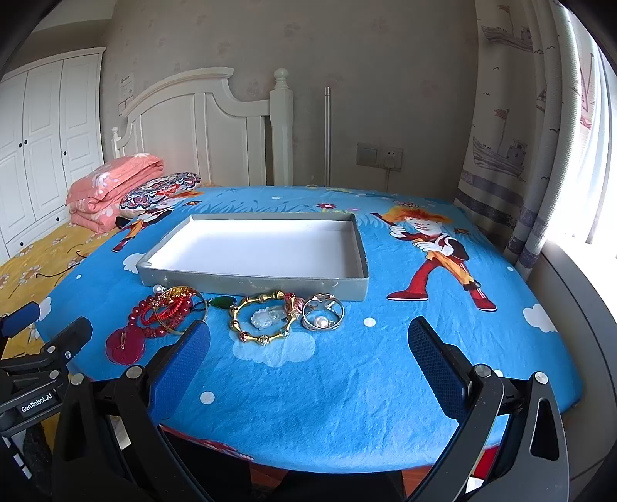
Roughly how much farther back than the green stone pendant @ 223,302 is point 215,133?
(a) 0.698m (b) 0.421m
(a)
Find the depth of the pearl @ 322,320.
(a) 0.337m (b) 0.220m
(b)
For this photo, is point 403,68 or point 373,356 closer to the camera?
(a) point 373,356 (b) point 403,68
(a)
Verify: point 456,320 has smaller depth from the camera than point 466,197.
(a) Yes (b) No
(a)
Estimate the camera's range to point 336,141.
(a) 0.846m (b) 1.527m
(a)
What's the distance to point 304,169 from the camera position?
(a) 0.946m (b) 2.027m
(a)
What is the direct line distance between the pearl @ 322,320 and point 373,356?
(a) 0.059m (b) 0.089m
(a)
